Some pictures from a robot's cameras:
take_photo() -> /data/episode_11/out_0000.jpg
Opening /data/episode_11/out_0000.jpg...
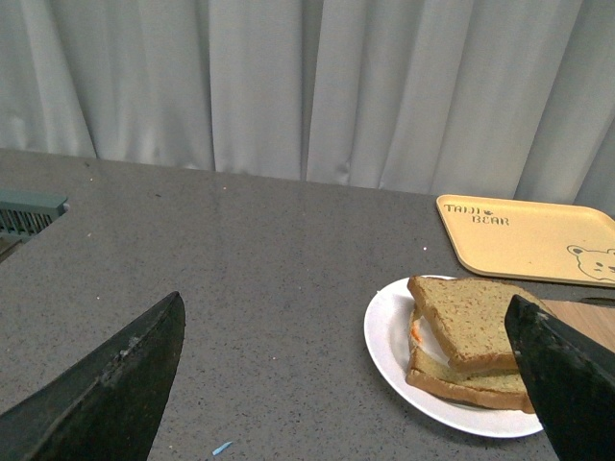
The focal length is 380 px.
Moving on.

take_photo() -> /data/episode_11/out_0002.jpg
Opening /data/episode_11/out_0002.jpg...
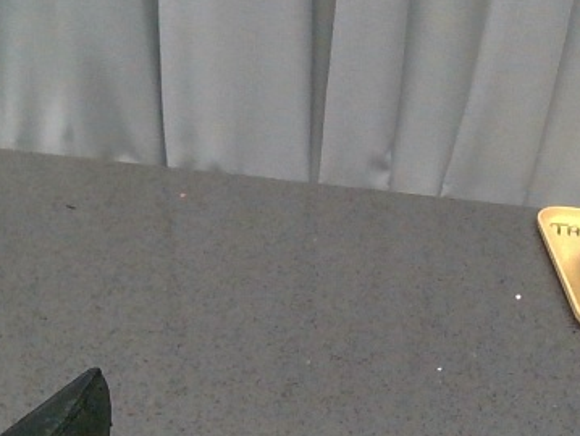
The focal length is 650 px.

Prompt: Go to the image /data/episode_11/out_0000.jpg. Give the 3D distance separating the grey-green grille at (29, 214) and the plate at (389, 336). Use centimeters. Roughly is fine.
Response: roughly 60 centimetres

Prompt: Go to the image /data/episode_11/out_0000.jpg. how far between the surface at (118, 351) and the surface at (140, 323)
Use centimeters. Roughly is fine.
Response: roughly 1 centimetre

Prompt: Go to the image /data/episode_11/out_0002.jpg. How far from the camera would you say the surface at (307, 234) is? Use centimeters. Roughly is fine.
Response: roughly 66 centimetres

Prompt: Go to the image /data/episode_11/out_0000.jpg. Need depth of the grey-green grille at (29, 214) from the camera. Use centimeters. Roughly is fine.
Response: roughly 62 centimetres

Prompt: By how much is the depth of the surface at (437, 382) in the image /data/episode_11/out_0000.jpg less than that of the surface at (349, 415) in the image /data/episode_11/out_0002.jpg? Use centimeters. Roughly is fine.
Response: 9 centimetres

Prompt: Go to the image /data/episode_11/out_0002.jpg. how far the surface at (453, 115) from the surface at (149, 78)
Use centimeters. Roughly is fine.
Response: roughly 34 centimetres

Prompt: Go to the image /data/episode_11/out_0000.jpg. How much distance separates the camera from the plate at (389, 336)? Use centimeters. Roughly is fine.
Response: roughly 41 centimetres

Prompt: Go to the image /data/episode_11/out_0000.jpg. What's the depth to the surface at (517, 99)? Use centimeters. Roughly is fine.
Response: roughly 61 centimetres

